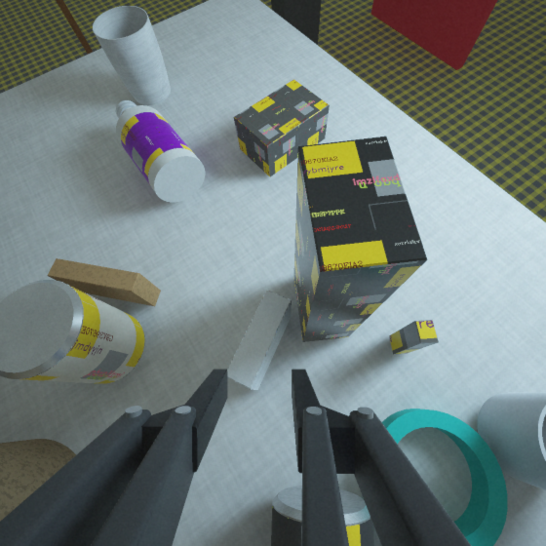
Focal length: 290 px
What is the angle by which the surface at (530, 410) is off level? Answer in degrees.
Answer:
~90 deg.
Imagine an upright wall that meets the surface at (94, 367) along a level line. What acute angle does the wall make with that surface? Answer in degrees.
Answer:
~0 deg.
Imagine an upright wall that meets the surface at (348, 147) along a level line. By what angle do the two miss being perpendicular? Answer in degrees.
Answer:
~0 deg.
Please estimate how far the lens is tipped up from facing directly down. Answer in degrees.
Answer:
~22 deg.
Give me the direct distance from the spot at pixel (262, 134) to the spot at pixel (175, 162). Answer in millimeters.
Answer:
~108 millimeters.
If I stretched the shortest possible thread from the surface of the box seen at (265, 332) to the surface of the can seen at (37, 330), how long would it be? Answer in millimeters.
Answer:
~102 millimeters.
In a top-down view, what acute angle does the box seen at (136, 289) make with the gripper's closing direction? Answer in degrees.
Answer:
~11 deg.
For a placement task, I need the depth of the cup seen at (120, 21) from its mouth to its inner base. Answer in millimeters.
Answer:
~94 millimeters.
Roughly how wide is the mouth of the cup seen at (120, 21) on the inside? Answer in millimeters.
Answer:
~70 millimeters.
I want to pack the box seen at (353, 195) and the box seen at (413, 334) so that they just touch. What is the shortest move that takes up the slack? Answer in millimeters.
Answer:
~42 millimeters.
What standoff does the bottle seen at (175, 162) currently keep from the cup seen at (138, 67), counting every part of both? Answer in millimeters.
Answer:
~40 millimeters.
